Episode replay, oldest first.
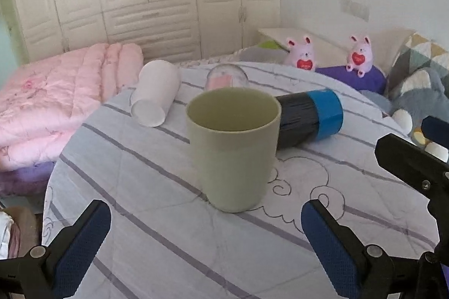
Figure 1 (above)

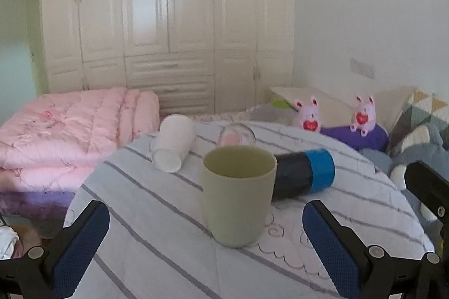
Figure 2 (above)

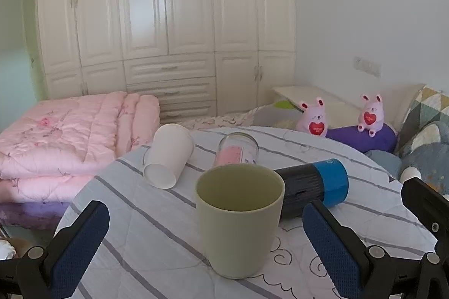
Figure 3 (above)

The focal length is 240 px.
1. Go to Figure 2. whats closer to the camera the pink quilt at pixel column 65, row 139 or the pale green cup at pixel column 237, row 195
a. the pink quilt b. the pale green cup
b
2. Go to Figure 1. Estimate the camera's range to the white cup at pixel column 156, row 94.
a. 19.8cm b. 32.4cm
b
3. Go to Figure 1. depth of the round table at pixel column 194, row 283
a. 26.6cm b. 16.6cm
b
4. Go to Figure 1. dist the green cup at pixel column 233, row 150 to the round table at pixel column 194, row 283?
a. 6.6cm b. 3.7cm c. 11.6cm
c
